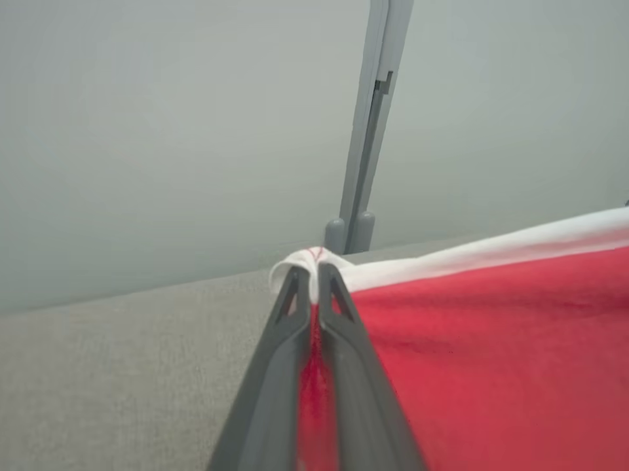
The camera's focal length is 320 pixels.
Estimate how far the spot at (228, 309) lies from the spot at (157, 103) in the physical scene. No need to be exact. 12 inches
Depth to the spot at (322, 35), please. No need to be exact. 18 inches
Which of the two, the spot at (157, 103) or the spot at (247, 202), is further from the camera? the spot at (247, 202)
What's the camera-distance offset of the spot at (18, 105) beyond the spot at (228, 309)? No need to be exact. 4 inches
The spot at (198, 66) — depth? No need to be exact. 16 inches
Work out how far the spot at (18, 105) is from the spot at (198, 66). No need to be exact. 8 inches
So how far away from us is the spot at (86, 350) in this picture? No need to be exact. 9 inches
